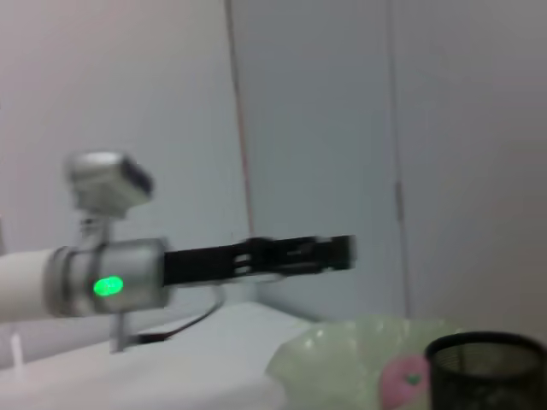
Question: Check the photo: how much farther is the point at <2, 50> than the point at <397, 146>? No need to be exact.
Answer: about 15 cm

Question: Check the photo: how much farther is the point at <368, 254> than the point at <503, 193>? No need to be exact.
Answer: about 18 cm

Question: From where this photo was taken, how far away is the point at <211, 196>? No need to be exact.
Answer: about 92 cm

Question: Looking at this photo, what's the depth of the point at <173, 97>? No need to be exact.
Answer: about 87 cm

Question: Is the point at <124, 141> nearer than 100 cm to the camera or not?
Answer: yes

